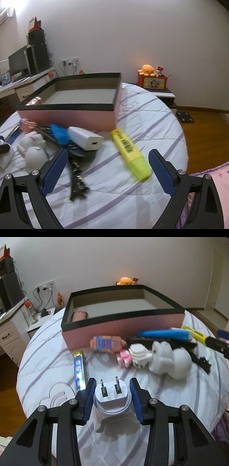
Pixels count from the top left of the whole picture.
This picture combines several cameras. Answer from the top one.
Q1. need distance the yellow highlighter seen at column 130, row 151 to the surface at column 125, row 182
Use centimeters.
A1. 4.5

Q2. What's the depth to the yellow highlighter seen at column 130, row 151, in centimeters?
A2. 15.1

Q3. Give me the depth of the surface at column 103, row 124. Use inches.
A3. 8.0

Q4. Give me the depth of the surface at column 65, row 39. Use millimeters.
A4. 1031

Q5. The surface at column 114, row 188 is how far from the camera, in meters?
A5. 0.116

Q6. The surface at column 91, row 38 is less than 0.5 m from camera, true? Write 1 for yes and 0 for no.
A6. 0

